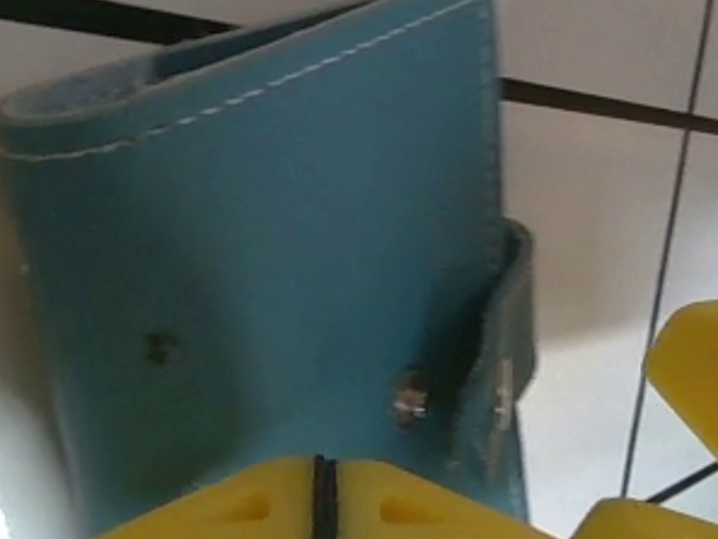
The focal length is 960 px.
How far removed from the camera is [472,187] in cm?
13.0

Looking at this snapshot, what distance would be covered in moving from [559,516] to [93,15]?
164 mm

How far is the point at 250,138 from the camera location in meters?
0.095

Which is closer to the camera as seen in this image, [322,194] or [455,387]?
[322,194]

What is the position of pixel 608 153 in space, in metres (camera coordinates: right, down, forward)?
(0.052, -0.025, 0.201)

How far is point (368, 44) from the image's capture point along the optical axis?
0.349 feet

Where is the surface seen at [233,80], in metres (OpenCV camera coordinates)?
(-0.012, -0.019, 0.092)

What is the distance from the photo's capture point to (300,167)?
0.334 feet

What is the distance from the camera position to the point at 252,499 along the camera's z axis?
0.084 meters

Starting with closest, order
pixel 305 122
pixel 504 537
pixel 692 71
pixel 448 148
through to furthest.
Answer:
pixel 504 537, pixel 305 122, pixel 448 148, pixel 692 71

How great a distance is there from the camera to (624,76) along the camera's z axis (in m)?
0.199

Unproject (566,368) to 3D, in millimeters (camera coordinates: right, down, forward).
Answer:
(44, 20, 208)

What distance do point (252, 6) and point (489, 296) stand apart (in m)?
0.053

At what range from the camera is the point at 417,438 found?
131 mm

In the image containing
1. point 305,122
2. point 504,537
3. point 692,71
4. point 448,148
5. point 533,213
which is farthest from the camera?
point 692,71

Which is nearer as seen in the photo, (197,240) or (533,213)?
(197,240)

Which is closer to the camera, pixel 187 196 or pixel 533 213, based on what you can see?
pixel 187 196

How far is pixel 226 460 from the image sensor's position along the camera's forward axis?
10.4 centimetres

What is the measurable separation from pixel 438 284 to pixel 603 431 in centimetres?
11.7

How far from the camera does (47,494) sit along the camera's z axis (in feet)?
0.366

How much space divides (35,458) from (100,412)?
0.015 metres

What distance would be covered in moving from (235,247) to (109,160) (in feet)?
0.055
